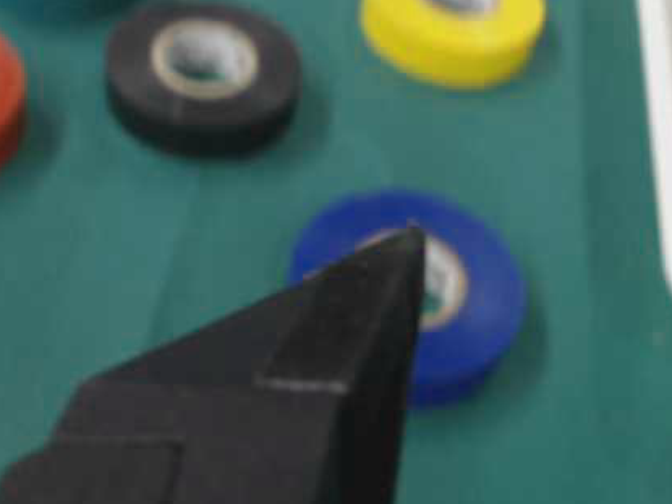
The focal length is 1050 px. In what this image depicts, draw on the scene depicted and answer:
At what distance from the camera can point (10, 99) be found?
1.169 ft

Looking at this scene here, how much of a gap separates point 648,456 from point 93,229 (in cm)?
19.2

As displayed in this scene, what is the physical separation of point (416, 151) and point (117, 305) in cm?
12.8

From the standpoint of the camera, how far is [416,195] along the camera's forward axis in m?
0.35

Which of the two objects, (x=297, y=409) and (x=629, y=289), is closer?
(x=297, y=409)

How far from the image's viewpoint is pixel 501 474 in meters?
0.31

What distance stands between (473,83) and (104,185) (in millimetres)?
154

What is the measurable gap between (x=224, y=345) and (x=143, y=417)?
0.67 inches

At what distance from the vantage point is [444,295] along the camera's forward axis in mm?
345

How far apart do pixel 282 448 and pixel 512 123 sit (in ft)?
1.13

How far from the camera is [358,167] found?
1.262 ft

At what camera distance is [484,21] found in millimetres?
419

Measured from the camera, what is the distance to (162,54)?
15.12 inches

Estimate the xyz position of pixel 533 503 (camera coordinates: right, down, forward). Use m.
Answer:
(0.058, 0.074, 0.308)

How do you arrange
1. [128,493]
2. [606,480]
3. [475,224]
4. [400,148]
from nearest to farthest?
1. [128,493]
2. [606,480]
3. [475,224]
4. [400,148]

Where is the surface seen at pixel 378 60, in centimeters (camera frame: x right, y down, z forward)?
(1.7, -7.8, 42.4)

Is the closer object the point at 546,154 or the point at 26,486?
the point at 26,486

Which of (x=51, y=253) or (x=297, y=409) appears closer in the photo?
(x=297, y=409)

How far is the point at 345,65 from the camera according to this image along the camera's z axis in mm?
420

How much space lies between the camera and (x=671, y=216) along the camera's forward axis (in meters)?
0.33

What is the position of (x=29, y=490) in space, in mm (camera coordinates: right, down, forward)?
(-22, 17, 78)

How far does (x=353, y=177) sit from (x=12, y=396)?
0.14m

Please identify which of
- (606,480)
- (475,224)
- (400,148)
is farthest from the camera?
(400,148)
